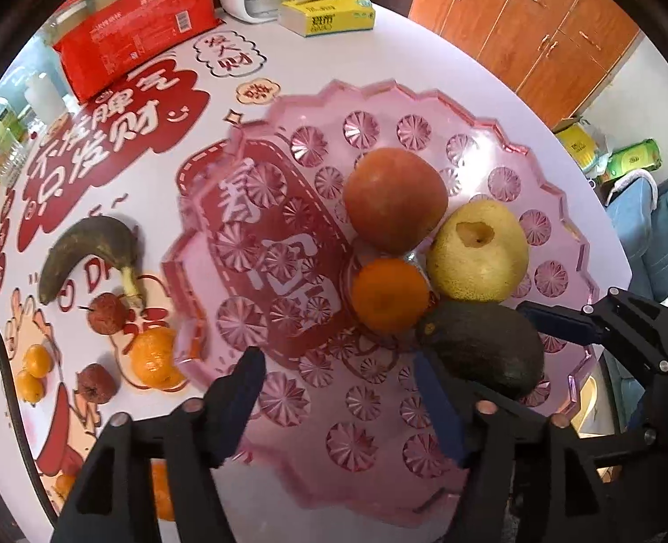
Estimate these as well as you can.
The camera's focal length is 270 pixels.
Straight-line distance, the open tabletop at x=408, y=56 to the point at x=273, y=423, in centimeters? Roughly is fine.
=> roughly 47 cm
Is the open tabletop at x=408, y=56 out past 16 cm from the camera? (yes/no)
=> yes
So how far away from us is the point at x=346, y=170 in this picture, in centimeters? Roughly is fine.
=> roughly 19 cm
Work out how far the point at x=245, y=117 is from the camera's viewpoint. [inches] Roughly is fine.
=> roughly 9 in
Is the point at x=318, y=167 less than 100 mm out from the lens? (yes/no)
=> no
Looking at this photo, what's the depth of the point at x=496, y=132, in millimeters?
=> roughly 170 mm
